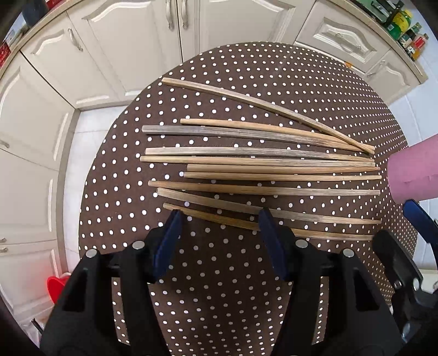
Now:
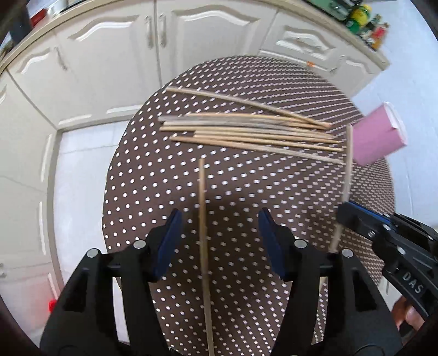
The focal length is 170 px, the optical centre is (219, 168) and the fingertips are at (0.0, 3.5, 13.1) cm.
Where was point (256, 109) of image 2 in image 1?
[284, 119]
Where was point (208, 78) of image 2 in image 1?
[224, 67]
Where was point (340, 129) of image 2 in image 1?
[384, 155]
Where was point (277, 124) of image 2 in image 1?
[311, 146]
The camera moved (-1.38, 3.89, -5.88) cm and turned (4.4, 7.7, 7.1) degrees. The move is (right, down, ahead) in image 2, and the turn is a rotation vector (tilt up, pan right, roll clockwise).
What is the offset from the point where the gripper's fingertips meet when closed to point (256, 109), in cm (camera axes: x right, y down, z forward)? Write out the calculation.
Match in image 1: (284, 119)
Lens distortion: small
Corrected for the turn = (284, 119) rotated by (-4.4, -7.7, -7.1) degrees = (253, 129)
Shift in y = 129 - 109 = 20 px
Pixels from centre = 129 - 168 = -39 px
Depth = (focal length * move down - pixels from centre * move ahead) / shift = (170 * 3.89 - (-39) * (-5.88)) / 20 = (661.3 - 229.32) / 20 = 431.98 / 20 = 21.6 cm
Right of the camera ~ 5.0 cm
Down from the camera ~ -8.0 cm
From the fingertips = (right, down, depth) - fingertips = (5.0, -8.0, 21.6) - (0.0, 3.5, 13.1) = (5.0, -11.5, 8.5) cm
If I closed now, would that point be between the fingertips? no
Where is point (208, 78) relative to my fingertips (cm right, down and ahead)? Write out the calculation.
Match in image 1: (224, 67)
Lens distortion: large, but it mostly cancels out here
Corrected for the turn = (224, 67) rotated by (-4.4, -7.7, -7.1) degrees = (190, 85)
Shift in x = 190 - 208 = -18 px
Pixels from centre = 190 - 219 = -29 px
Depth = (focal length * move right - pixels from centre * move ahead) / shift = (170 * (-1.38) - (-29) * (-5.88)) / (-18) = (-234.6 - 170.52) / (-18) = -405.12 / (-18) = 22.5 cm
Right of the camera ~ -1.7 cm
Down from the camera ~ -13.3 cm
From the fingertips = (right, down, depth) - fingertips = (-1.7, -13.3, 22.5) - (0.0, 3.5, 13.1) = (-1.7, -16.8, 9.4) cm
If I closed now, would that point be between the fingertips? no
